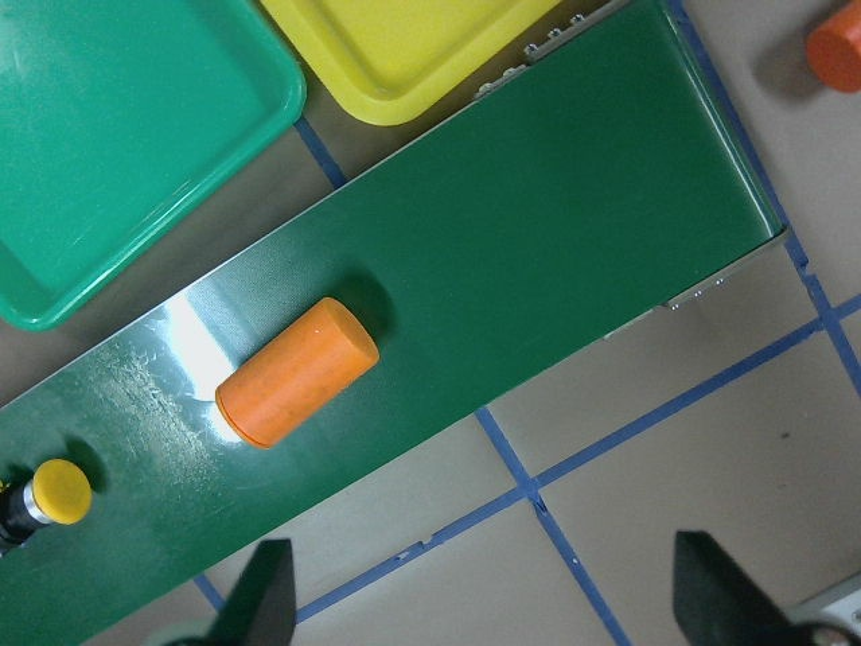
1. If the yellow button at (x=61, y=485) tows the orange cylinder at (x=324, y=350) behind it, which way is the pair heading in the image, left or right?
left
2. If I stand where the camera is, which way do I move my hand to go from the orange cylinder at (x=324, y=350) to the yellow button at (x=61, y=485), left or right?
left
